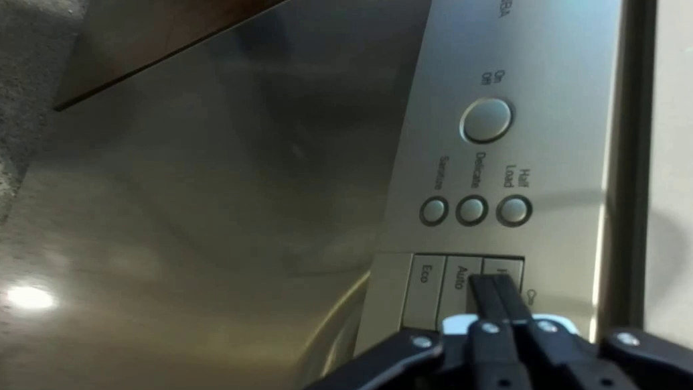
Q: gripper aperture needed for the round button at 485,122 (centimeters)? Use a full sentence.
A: A gripper closing on the round button at 485,122 needs an opening of about 2.1 centimeters.
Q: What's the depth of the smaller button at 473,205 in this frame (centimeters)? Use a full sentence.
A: The estimated depth of the smaller button at 473,205 from the camera is 19.4 centimeters.
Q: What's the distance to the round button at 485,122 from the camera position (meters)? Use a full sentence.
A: The estimated depth of the round button at 485,122 from the camera is 0.205 meters.
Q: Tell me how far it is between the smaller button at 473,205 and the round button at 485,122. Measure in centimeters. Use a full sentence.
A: As the crow flies, the smaller button at 473,205 to the round button at 485,122 is 3.7 centimeters.
